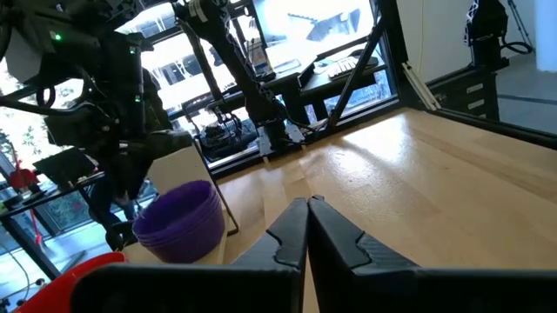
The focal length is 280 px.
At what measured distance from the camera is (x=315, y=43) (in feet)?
10.033

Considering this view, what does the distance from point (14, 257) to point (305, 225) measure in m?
3.521

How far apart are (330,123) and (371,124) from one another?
109 mm

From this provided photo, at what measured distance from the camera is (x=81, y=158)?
190.8 centimetres

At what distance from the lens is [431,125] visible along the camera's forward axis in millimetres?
618

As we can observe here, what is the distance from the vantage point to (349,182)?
0.524 m

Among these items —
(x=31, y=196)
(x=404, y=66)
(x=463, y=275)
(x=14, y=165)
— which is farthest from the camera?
(x=14, y=165)

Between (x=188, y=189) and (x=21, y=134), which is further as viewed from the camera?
(x=21, y=134)

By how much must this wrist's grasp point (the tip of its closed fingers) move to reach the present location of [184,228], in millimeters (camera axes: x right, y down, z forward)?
(-134, 70, 252)

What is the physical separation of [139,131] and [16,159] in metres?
3.722

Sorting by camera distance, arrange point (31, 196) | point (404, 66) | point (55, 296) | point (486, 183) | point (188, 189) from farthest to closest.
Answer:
1. point (31, 196)
2. point (404, 66)
3. point (188, 189)
4. point (486, 183)
5. point (55, 296)

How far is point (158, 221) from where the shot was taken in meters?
0.442

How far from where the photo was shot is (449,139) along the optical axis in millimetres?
532

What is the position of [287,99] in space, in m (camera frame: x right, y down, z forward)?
(0.027, -0.248, 1.175)

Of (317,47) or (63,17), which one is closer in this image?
(63,17)

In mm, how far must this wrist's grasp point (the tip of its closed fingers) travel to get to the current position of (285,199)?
442

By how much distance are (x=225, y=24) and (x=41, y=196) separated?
2010 millimetres

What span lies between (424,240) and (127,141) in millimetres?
397

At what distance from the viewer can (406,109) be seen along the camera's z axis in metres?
0.767

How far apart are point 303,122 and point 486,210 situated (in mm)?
911

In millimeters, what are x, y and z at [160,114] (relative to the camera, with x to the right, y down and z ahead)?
(-255, -95, 594)

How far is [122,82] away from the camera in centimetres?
35.8

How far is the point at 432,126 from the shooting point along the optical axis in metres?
0.609

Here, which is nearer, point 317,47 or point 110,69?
point 110,69

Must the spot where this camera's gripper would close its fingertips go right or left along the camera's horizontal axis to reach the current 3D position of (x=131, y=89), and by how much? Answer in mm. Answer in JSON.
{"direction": "left", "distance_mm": 206}

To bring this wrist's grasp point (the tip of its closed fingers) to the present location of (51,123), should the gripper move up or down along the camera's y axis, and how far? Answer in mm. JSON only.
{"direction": "up", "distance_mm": 61}

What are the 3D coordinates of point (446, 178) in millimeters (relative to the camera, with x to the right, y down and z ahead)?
(251, 30, 426)
